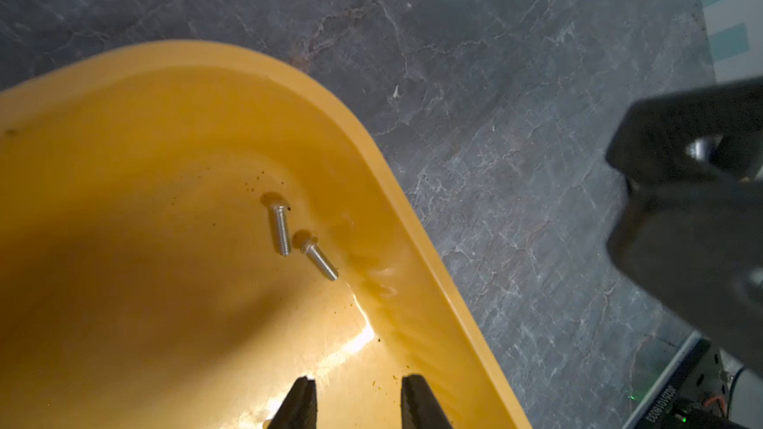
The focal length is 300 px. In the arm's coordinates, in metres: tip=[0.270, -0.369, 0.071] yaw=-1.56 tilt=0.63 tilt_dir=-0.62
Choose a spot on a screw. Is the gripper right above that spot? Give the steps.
Screw: at (310, 249)
Going straight down, the gripper lands at: (308, 343)
Error right in the picture ≈ 0.000 m
Error up in the picture ≈ 0.043 m
Picture right, in the arm's axes = (cos(yaw), sin(yaw)) = (cos(-1.56), sin(-1.56)) = (0.011, -1.000)
Picture up, in the arm's axes = (-sin(yaw), cos(yaw)) = (1.000, 0.011)
Move = error right · picture right + error up · picture up = 0.000 · (0.011, -1.000) + 0.043 · (1.000, 0.011) = (0.043, 0.000) m
Target = tip + move = (0.270, -0.369) + (0.043, 0.000) = (0.313, -0.369) m
Length of the move = √(0.043² + 0.000²) = 0.043 m
Lined up (within 0.02 m)? 0.043 ≥ 0.02, so no
